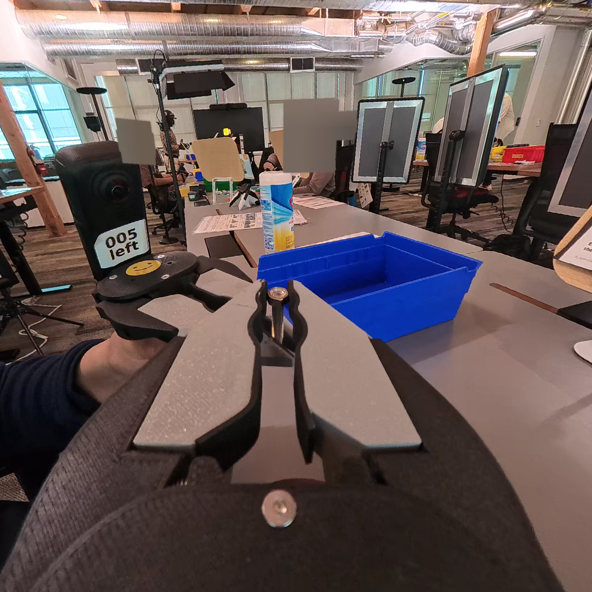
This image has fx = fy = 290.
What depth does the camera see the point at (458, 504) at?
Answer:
5 cm
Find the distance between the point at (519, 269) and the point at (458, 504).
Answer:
79 cm
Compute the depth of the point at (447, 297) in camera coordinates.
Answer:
45 cm
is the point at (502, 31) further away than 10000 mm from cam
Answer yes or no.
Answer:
no
